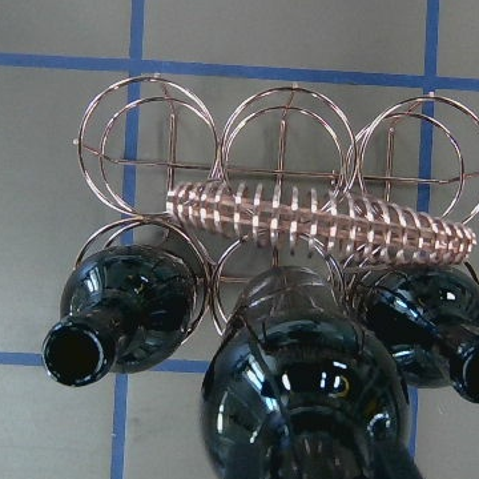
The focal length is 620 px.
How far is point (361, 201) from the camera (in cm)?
18.0
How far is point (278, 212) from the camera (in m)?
0.177
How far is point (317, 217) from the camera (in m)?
0.177
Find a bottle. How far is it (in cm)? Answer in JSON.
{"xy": [128, 300], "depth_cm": 29.2}
